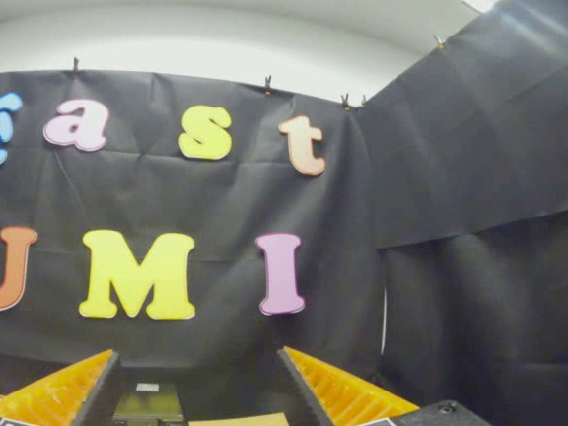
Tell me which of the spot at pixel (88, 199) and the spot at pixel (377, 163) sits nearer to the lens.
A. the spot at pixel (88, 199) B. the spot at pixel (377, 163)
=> A
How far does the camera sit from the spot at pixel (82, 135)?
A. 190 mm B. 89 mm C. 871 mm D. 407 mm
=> C
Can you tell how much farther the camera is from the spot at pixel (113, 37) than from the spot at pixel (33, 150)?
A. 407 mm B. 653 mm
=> A
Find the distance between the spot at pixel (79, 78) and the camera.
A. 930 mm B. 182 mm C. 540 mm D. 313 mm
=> A
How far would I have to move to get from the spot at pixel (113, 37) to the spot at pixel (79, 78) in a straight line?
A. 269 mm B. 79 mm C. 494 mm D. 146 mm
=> C
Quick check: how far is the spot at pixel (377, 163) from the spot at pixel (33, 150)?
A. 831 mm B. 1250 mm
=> B
